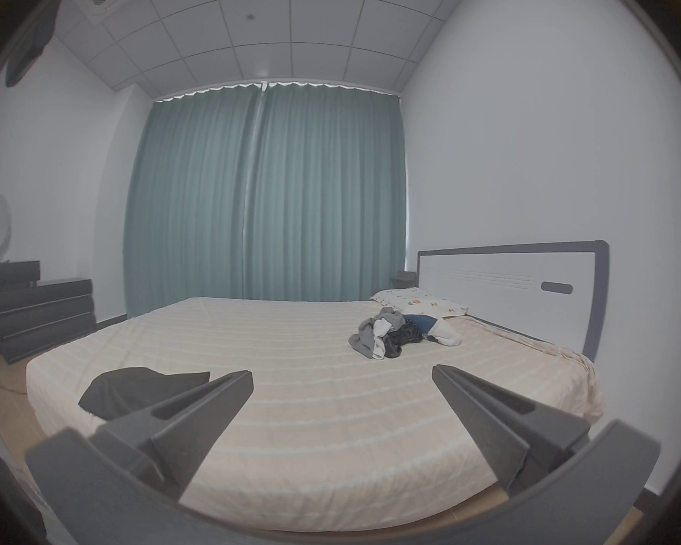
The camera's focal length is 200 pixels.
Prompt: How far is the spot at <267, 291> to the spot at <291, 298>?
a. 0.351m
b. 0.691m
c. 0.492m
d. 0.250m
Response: d. 0.250m

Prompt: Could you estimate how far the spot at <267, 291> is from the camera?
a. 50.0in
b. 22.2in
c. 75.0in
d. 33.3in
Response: c. 75.0in

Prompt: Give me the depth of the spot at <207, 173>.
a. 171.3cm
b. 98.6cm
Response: a. 171.3cm

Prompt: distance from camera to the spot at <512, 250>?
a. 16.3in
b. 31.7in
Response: b. 31.7in

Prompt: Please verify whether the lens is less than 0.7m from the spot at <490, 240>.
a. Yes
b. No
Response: b. No

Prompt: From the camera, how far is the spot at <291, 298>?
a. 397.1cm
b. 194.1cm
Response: b. 194.1cm

